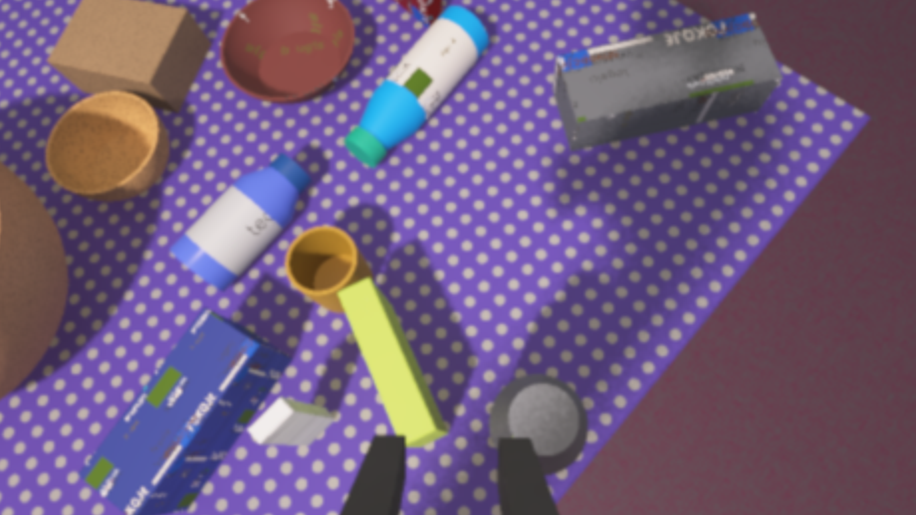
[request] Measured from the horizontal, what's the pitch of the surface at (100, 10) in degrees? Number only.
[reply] 0
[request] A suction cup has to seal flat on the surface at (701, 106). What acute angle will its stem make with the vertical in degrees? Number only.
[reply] 90
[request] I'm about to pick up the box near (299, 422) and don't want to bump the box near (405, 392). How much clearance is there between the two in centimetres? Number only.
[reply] 4.4
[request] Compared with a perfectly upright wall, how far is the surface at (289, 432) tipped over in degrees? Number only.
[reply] 0
